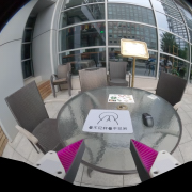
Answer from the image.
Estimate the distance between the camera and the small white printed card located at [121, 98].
78.1cm.
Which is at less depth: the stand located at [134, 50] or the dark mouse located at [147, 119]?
The dark mouse.
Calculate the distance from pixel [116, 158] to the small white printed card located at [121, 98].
54.0cm.
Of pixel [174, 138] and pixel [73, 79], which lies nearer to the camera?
Pixel [174, 138].
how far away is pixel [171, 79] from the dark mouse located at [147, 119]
113.6cm.
